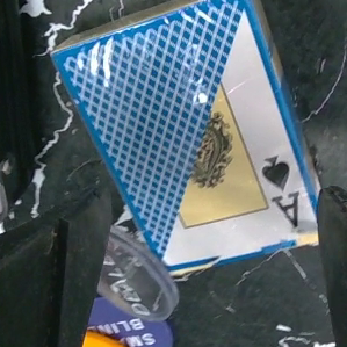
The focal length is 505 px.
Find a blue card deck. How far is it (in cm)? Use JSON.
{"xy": [191, 125], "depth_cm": 16.0}
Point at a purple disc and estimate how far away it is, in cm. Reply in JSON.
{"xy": [132, 332], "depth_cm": 22.8}
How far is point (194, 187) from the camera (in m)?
0.170
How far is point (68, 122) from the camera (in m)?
0.188
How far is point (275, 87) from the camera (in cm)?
15.3
